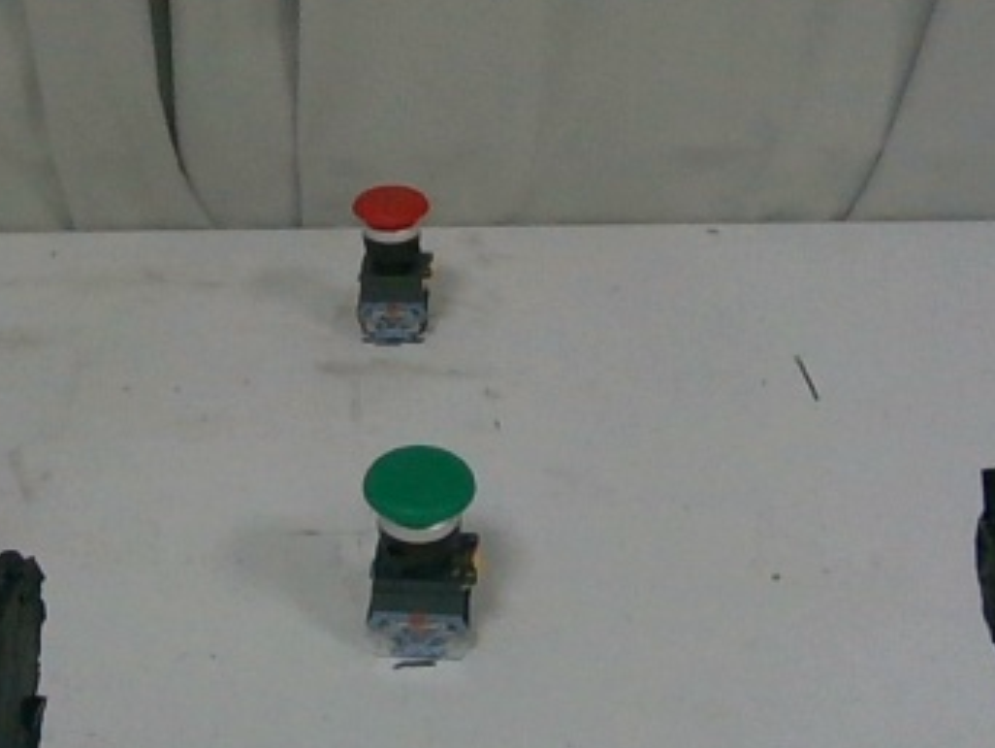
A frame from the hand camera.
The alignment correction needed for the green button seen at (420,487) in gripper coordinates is 0.3 in right and 7.2 in down.
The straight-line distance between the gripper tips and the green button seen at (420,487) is 11.7 in.
